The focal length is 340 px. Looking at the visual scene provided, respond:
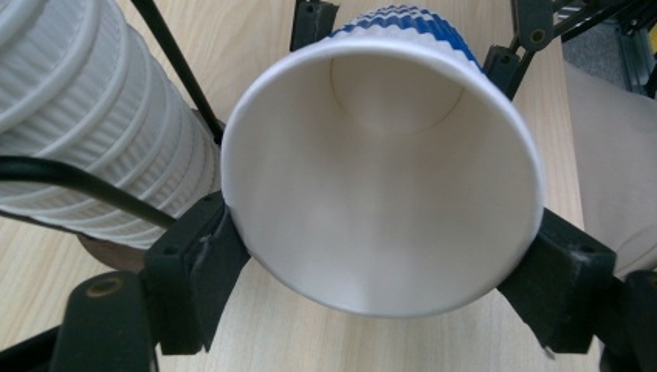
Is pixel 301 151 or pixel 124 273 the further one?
pixel 301 151

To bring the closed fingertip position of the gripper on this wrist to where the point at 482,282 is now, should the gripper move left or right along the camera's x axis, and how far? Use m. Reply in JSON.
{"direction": "right", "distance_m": 0.027}

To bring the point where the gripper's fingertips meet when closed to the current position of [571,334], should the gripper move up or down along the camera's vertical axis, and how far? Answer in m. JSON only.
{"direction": "down", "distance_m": 0.024}

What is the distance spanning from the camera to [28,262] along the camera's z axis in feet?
0.643

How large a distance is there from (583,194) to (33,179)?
1.224 feet

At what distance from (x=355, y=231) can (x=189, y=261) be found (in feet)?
0.169

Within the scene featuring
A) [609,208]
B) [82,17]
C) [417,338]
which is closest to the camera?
[82,17]

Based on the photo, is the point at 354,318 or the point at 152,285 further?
the point at 354,318

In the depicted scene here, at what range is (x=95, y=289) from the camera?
0.202ft

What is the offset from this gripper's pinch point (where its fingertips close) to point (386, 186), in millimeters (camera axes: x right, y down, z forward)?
(10, -6, 5)

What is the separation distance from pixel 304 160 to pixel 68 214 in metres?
0.091

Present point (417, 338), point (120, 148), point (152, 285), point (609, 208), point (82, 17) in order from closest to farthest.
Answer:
point (152, 285), point (82, 17), point (120, 148), point (417, 338), point (609, 208)

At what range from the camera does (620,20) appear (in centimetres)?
116.1

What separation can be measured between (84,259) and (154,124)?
128 mm

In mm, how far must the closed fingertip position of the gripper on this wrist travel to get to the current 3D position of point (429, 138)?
40

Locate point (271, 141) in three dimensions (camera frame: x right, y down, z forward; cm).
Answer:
(-1.5, -1.2, 8.9)

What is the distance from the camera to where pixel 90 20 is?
0.089 metres

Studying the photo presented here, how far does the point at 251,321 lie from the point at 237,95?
152mm

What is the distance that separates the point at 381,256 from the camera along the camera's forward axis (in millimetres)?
97

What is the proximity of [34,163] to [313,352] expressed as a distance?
152 millimetres

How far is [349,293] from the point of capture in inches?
3.62

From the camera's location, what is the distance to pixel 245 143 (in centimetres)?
7.8

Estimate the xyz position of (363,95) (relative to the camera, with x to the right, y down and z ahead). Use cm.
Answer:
(1.4, -3.5, 13.1)

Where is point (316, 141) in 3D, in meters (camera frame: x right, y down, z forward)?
(-0.003, -0.015, 0.112)

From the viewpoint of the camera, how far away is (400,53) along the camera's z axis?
0.056 m

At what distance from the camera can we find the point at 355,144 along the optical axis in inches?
5.16

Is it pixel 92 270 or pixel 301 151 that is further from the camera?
pixel 92 270
